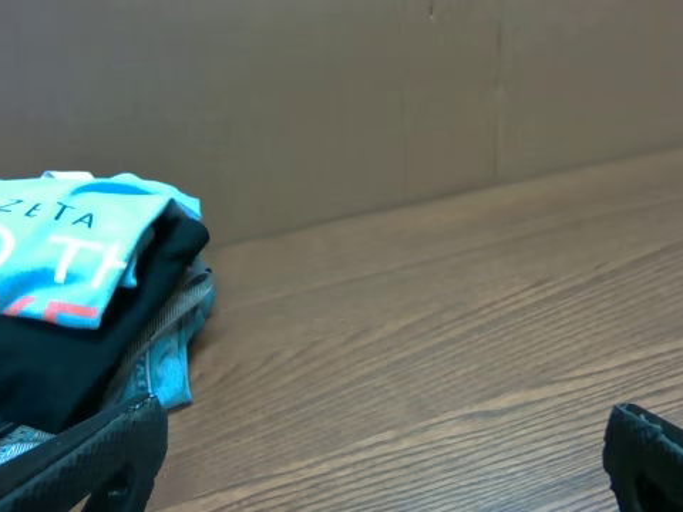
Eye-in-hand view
[request] If we only count the gripper's forward direction, how far is the light blue T-shirt at (37, 239) from the fingertips (millimetres)?
[reply] 191 mm
[request] Estimate how far the light blue T-shirt at (37, 239) sits to the left or right of the gripper tips. (Unit: millimetres)
[reply] left by 220 mm
